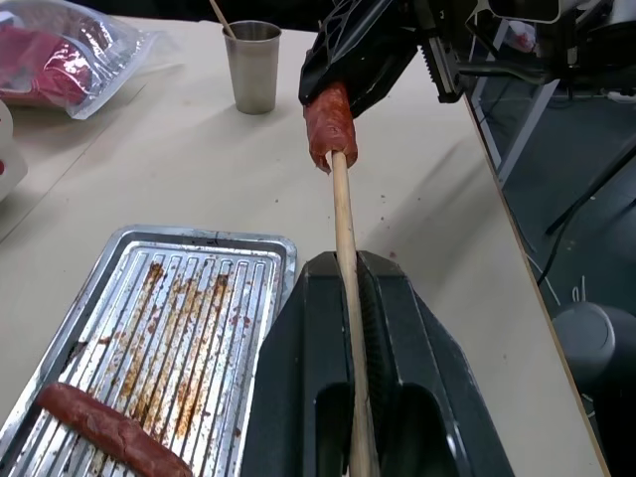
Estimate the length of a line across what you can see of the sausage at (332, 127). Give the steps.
Actual size ≈ 1.8 cm
Edge pixels: (307, 131), (353, 124)
Size in the image = √((353 − 307)² + (131 − 124)²) = 47 px
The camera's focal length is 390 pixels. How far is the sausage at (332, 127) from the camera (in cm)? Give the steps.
Distance from the camera = focal length × actual size / size in the image = 390 × 1.8 / 47 = 14.9 cm
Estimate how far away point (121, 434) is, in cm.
18.7
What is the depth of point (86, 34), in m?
0.40
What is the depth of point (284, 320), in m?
0.07
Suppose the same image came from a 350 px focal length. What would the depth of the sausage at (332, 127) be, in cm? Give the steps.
Distance from the camera = focal length × actual size / size in the image = 350 × 1.8 / 47 = 13.4 cm
